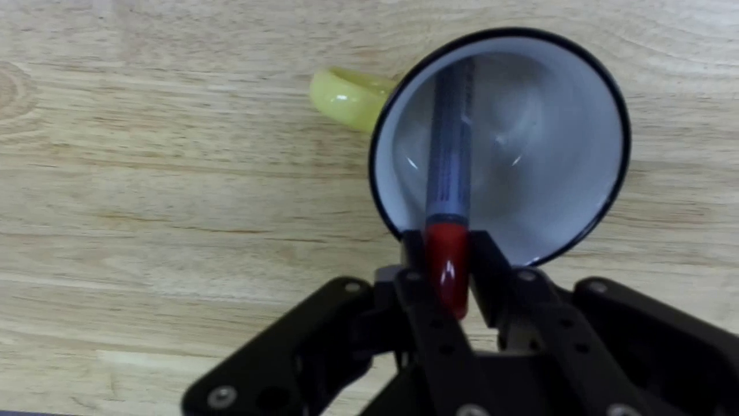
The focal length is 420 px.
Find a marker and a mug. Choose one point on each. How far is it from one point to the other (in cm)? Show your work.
Marker: at (449, 156), depth ≈ 17.4 cm
Mug: at (578, 185), depth ≈ 17.6 cm
Difference in the image plane ≈ 5.5 cm
Depth difference = 17.6 - 17.4 = 0.2 cm
Total distance = sqrt(difference in the image plane^2 + depth difference^2) = sqrt(5.5^2 + 0.2^2) = 5.5 cm
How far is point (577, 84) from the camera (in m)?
0.160
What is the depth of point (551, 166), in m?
0.190
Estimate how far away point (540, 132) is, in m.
0.198
